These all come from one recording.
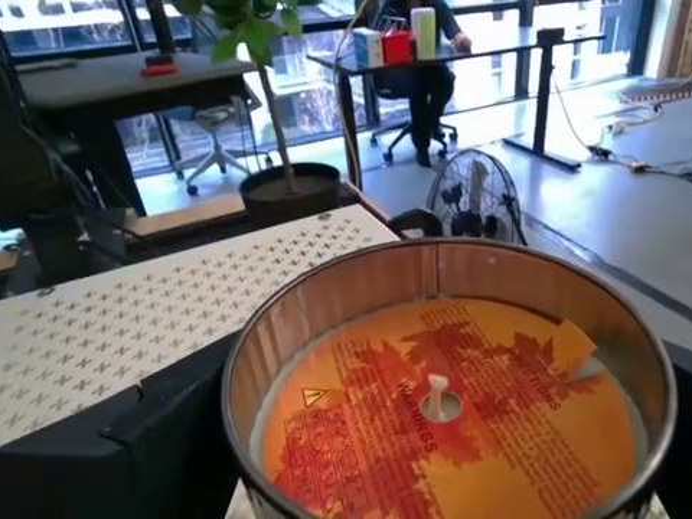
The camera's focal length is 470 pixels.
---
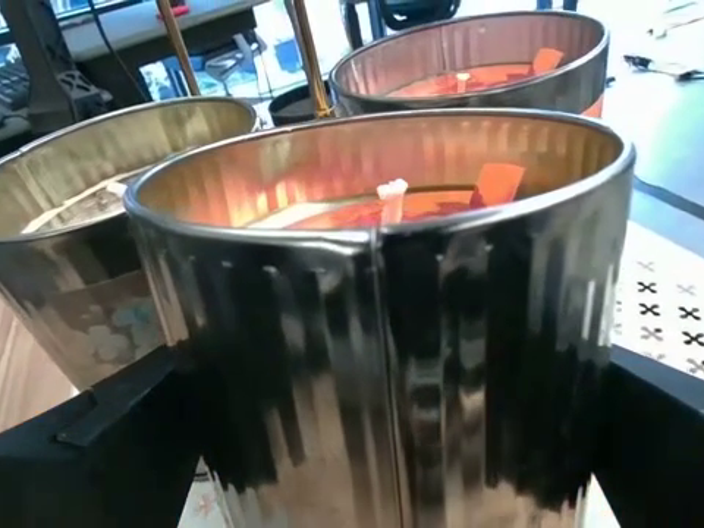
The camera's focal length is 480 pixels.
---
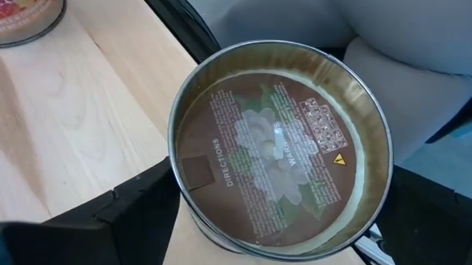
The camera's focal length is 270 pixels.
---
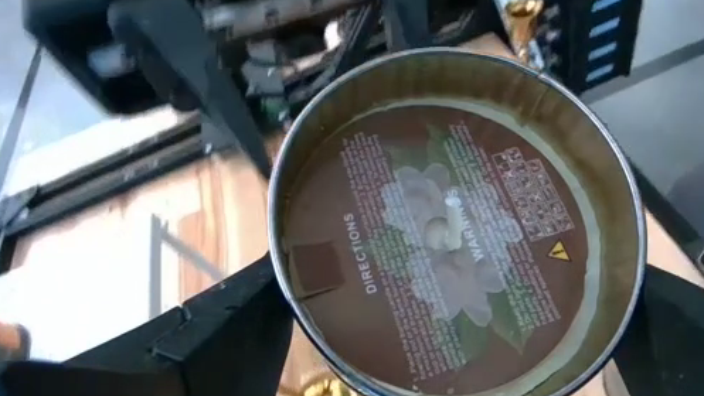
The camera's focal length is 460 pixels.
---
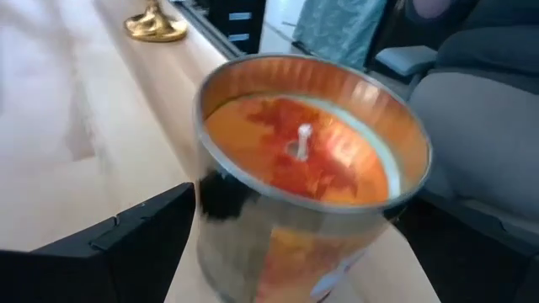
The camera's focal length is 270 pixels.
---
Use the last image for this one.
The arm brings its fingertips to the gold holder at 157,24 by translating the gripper thirteen centimetres to the left, nine centimetres up and twenty-three centimetres forward.
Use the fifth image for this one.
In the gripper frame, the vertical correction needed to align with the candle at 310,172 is one centimetre up.
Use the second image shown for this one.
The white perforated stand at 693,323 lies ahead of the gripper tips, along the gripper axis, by four centimetres.
